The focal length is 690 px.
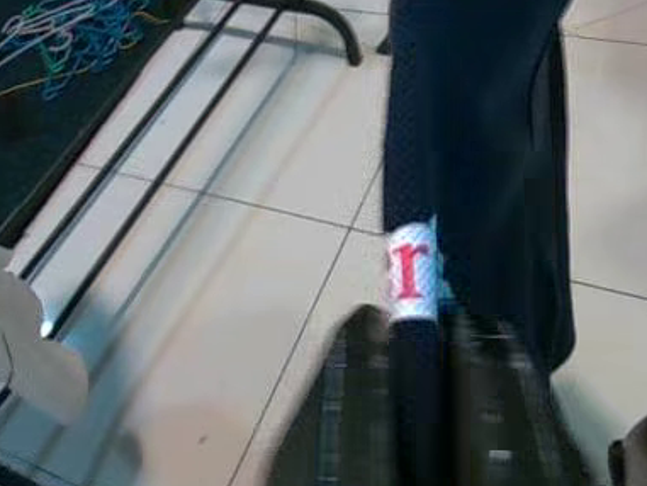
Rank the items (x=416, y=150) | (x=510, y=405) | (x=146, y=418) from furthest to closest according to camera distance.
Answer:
(x=146, y=418), (x=416, y=150), (x=510, y=405)

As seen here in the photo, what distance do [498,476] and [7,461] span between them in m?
1.23

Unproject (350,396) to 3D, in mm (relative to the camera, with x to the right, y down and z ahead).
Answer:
(3, 17, 74)

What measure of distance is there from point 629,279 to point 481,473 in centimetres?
110.0

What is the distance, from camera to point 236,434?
3.530 feet

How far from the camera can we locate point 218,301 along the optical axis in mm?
1217

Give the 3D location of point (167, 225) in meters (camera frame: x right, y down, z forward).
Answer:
(-0.301, -0.034, 1.335)

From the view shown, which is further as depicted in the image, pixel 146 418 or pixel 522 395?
pixel 146 418

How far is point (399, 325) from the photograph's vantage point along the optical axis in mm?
82

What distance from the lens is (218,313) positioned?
1.20 m

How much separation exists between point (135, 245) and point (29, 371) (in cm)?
52.0

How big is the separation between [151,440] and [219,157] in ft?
1.90

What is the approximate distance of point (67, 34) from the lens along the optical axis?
1.65m

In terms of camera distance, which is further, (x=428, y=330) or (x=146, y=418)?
(x=146, y=418)

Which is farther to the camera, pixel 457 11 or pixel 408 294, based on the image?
pixel 457 11

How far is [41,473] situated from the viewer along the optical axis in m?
1.11

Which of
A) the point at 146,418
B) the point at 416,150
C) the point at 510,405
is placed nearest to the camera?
the point at 510,405

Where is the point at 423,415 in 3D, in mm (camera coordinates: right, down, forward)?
(11, 19, 75)

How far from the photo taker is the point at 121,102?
154.2cm

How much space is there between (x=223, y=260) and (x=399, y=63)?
46.07 inches

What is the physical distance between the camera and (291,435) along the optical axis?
76mm

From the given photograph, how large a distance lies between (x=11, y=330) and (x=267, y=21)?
97.1cm

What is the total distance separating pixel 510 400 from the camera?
0.237 feet
